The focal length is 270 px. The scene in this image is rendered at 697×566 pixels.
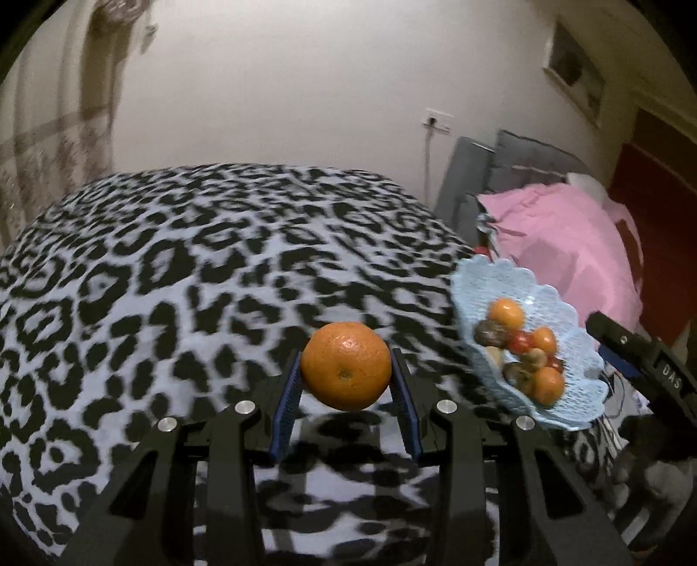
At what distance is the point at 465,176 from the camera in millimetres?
1245

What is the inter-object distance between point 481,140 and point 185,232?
5.187 ft

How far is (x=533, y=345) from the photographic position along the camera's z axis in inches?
9.47

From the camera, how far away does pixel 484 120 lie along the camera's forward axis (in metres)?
1.153

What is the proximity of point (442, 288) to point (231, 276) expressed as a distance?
0.768 ft

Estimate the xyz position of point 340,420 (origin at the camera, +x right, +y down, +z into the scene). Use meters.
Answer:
(-0.003, 0.089, 0.164)

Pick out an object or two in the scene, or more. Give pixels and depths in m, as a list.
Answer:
- leopard-print cloth [174, 278]: 0.219 m

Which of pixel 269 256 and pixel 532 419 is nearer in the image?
pixel 532 419

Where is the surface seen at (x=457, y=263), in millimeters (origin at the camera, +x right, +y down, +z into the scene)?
(157, -33, 353)

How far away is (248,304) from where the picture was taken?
0.222m

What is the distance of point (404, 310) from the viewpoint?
0.261 meters

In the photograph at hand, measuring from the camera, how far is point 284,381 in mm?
94

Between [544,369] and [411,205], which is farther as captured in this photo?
[411,205]

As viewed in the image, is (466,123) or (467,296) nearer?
(467,296)

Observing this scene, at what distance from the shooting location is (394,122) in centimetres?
108.1

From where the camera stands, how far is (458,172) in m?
1.256

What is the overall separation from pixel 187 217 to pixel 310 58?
0.993m

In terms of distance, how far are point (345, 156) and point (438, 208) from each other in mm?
620
